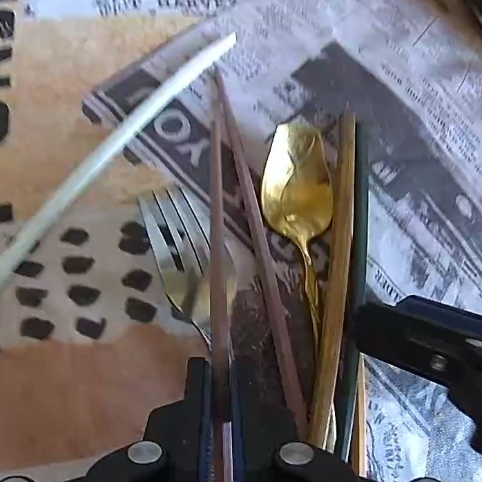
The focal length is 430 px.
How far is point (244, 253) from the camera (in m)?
0.162
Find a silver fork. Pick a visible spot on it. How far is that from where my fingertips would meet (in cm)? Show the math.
Where the fingertips would meet: pixel (222, 374), depth ≈ 13.1 cm
Silver fork: pixel (174, 228), depth ≈ 15.7 cm
Ahead = object depth − fingertip depth = 15.7 − 13.1 = 2.6 cm
Right of the fingertips ≈ -1.8 cm
Down from the fingertips ≈ -4.8 cm
Total distance = √(ahead² + right² + down²) = √(2.6² + (-1.8)² + (-4.8)²) = 5.7 cm
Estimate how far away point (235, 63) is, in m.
0.192
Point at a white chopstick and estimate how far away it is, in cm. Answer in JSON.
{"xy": [85, 172], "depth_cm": 15.2}
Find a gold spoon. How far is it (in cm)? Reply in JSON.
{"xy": [297, 193], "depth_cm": 16.1}
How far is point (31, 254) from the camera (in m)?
0.138
